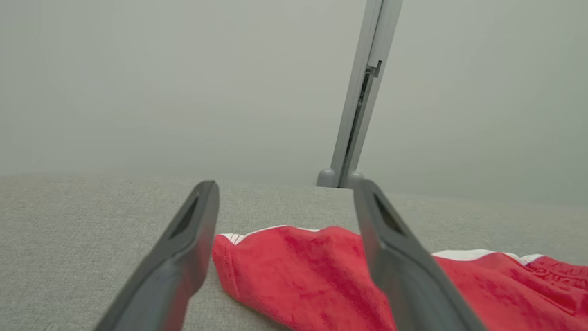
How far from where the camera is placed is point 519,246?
1.296ft

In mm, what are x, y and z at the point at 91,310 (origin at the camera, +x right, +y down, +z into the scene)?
(-144, 103, 245)

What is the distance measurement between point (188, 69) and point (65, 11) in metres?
0.23

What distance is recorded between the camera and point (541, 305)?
0.21 meters

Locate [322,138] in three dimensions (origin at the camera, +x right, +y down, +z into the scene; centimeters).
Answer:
(6.3, -5.9, 77.3)

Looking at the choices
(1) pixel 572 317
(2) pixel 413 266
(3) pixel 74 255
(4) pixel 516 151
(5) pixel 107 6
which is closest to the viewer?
(2) pixel 413 266

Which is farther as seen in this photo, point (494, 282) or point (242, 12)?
point (242, 12)

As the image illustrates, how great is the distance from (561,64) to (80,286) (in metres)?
0.96

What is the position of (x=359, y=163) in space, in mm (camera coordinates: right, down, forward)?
(154, -5, 818)

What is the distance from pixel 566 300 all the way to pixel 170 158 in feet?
2.30

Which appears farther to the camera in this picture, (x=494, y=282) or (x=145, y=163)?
(x=145, y=163)

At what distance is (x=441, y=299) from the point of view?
0.07 m

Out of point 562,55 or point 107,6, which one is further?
point 562,55

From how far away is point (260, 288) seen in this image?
251 millimetres

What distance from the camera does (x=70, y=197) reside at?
380 mm

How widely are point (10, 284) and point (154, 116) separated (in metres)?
0.49

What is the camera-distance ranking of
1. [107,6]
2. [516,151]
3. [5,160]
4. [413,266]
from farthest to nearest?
[516,151], [5,160], [107,6], [413,266]

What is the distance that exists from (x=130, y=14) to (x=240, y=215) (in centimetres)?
46.5

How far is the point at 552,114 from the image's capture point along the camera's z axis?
0.80 m

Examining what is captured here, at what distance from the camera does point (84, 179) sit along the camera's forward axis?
422mm

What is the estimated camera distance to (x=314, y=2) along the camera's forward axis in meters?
0.63

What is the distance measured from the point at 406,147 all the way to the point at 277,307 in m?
0.65

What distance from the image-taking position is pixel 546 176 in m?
0.89
